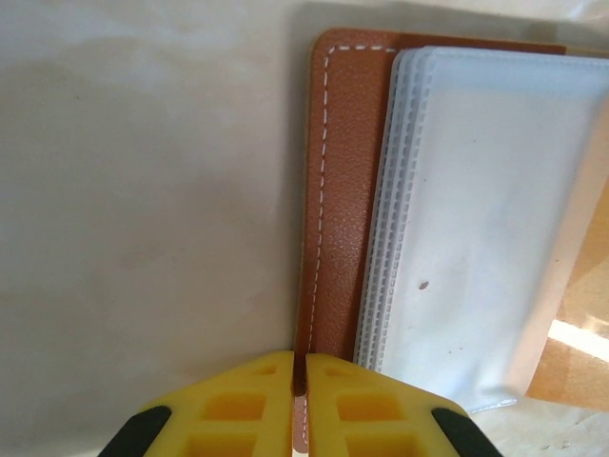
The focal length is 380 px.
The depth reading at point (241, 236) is 7.6 cm.
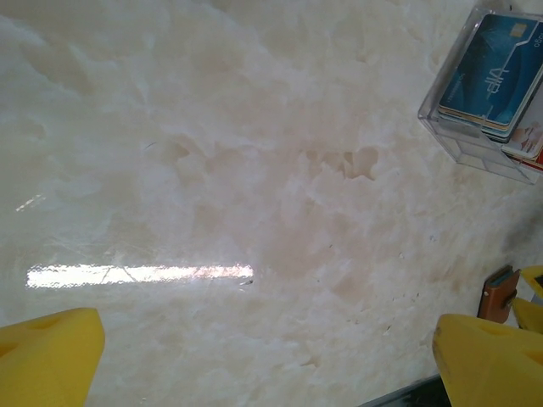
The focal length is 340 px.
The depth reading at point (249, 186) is 21.9 cm.
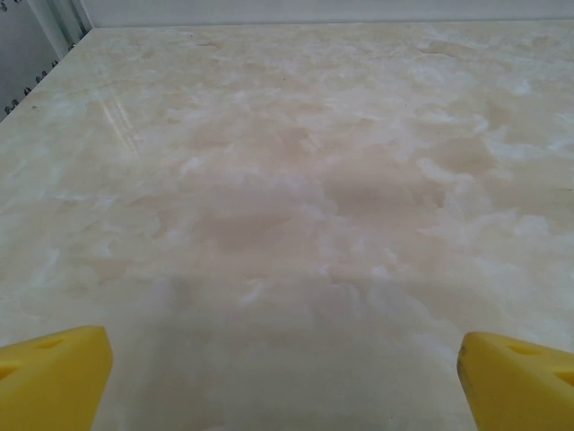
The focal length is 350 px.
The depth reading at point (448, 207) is 20.1 cm.
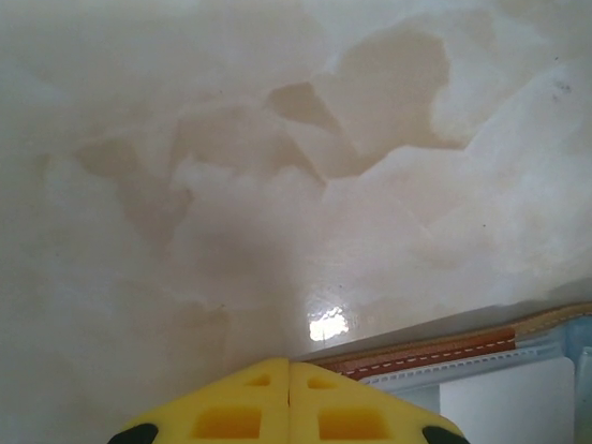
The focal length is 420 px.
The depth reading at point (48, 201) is 7.2 cm.
